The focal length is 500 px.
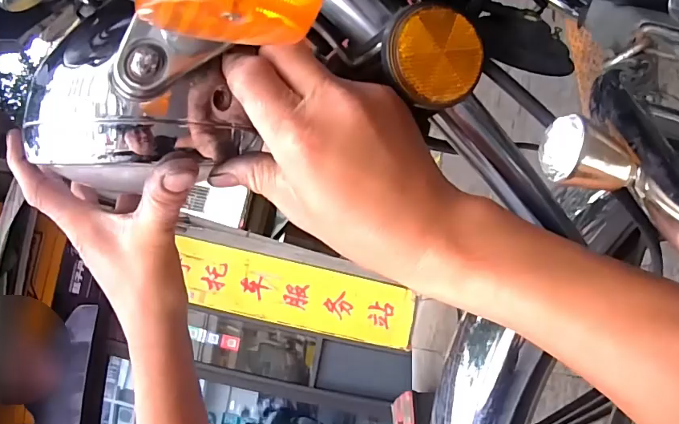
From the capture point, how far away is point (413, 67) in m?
0.24

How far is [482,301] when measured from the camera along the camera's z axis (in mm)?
217

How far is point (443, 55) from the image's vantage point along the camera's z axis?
0.797 feet

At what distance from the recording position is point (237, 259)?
9.264ft

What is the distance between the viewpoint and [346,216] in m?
0.23

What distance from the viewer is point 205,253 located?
2763 mm

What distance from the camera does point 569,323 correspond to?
7.80 inches

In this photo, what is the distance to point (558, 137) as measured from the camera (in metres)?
0.16

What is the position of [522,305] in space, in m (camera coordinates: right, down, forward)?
(0.082, 0.041, 0.208)

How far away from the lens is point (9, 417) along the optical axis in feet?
7.23
